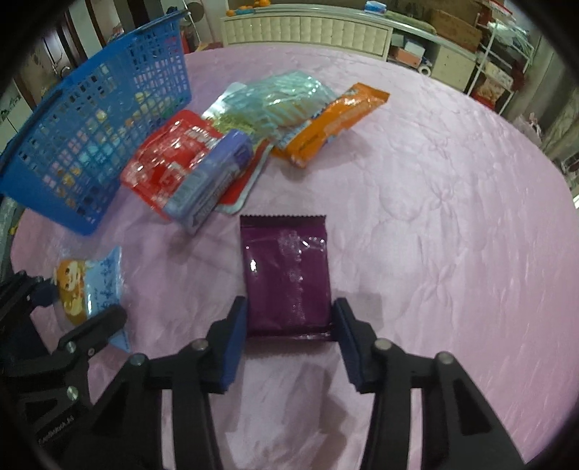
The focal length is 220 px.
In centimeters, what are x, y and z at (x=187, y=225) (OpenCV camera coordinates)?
(-6.4, -1.2, 12.6)

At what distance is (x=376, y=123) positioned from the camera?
6.83 inches

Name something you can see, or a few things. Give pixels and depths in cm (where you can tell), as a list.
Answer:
- purple packet (286, 275): 11.6 cm
- blue plastic lattice basket (91, 145)

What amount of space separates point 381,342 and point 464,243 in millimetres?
112

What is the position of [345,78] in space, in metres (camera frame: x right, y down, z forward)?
(0.069, -0.209, 0.212)

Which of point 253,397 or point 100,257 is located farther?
point 100,257

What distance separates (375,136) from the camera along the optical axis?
0.17 metres

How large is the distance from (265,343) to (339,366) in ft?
0.14

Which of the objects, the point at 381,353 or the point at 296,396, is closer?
the point at 381,353

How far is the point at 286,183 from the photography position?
5.79 inches

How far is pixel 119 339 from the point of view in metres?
0.11

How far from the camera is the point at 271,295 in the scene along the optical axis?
0.11 metres

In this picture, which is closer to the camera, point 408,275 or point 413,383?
point 413,383

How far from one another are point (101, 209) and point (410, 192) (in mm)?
258

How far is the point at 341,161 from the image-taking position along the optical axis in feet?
0.51

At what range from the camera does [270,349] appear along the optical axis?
108mm

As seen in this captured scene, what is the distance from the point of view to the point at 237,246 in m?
0.13

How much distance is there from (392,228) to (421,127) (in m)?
0.14
